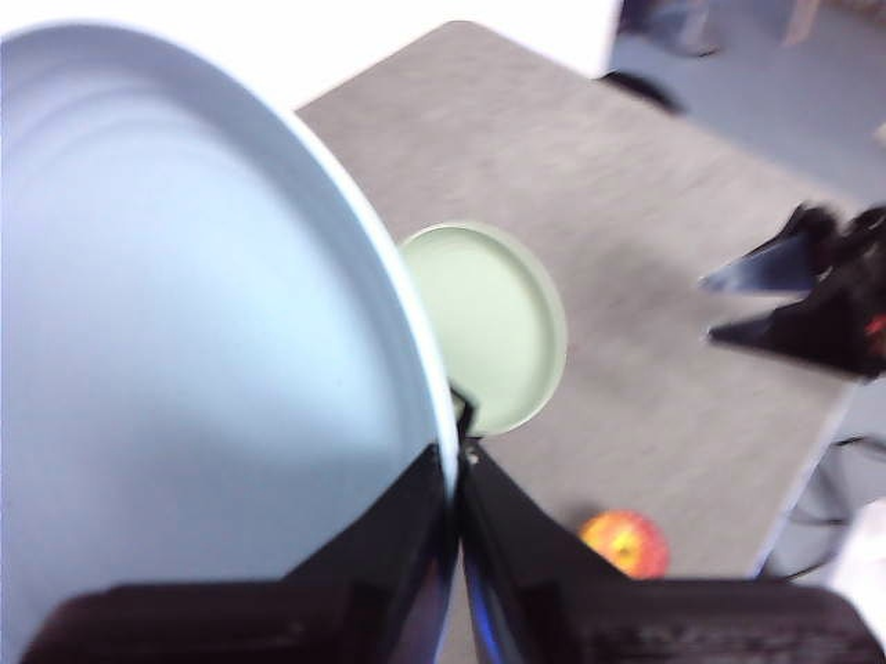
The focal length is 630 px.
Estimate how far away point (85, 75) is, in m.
0.158
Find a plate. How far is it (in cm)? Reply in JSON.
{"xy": [490, 298], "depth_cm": 57.6}
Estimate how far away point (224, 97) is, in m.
0.141
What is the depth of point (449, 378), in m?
0.600
